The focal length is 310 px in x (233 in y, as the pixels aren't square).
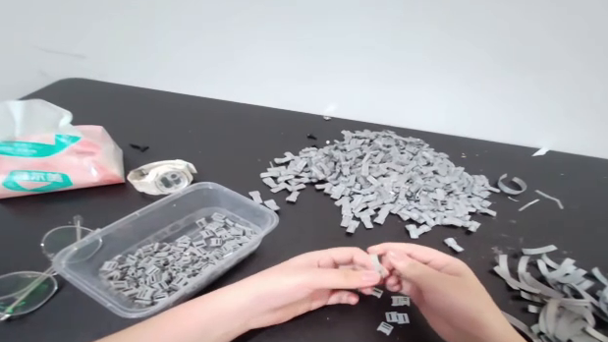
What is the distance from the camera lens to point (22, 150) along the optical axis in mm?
396

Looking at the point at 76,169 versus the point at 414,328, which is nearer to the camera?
the point at 414,328

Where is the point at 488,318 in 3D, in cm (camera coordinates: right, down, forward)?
(13.6, 14.2, 18.9)

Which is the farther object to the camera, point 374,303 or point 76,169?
point 76,169

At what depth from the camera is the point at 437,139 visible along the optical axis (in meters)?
0.576

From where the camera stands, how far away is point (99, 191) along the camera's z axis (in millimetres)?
425

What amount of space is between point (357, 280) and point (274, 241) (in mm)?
160

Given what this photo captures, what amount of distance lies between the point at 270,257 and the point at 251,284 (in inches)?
4.45

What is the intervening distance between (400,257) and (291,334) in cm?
14.4

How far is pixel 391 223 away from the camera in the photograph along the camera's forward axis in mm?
385

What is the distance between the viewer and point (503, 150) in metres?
0.562

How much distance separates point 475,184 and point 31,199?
59.6cm

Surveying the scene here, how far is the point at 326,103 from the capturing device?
24.91 inches

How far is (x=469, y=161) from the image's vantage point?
52.5 centimetres

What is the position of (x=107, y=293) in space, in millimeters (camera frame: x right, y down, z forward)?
(-161, 133, 247)

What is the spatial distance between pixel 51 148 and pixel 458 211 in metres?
0.509

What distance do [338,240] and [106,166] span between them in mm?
308

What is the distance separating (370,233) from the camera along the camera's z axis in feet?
1.222

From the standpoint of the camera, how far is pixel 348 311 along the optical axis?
27.5 cm

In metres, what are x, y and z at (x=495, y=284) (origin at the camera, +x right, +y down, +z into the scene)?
(0.225, 0.172, 0.310)
